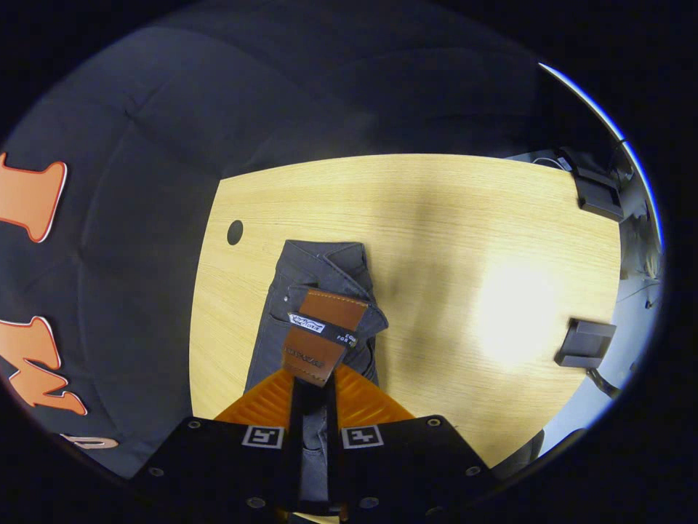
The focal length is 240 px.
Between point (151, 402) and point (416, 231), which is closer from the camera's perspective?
point (416, 231)

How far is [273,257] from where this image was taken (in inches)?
13.67

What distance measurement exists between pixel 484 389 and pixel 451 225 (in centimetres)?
20.5

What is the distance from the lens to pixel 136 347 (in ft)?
1.056

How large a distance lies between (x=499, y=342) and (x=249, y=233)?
1.357ft

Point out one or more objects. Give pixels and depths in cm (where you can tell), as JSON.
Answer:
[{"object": "jeans", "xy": [280, 327]}, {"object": "bench", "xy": [462, 233], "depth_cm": 22.9}]

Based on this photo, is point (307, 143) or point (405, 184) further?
point (307, 143)

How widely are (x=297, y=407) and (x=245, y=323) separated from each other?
0.317 meters

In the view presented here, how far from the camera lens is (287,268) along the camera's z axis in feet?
1.051

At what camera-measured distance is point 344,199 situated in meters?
0.304

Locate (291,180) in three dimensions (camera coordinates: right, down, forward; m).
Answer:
(-0.092, -0.155, 0.359)

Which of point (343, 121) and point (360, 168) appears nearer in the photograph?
point (360, 168)

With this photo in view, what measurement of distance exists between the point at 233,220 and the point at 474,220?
0.418m

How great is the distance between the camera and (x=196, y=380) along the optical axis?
0.434 meters

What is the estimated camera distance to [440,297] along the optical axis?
0.230 metres

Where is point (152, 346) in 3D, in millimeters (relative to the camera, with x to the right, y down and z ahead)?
(-450, 226, 363)

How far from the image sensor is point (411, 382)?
0.223m

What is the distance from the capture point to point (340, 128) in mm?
599
